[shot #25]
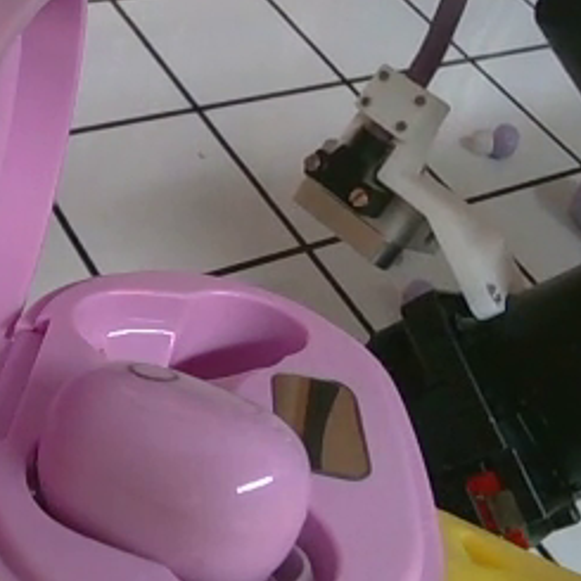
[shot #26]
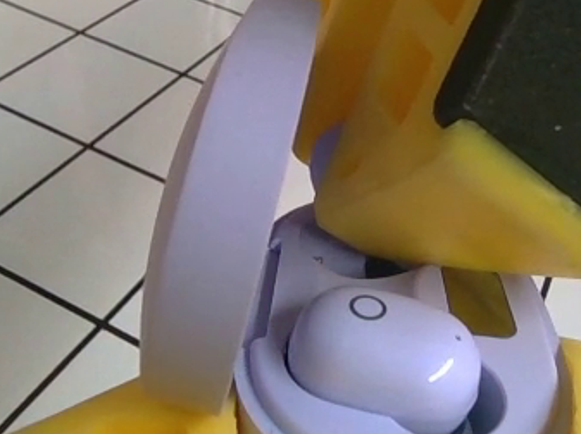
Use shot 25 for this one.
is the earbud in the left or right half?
left

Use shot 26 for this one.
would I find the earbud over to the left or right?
right

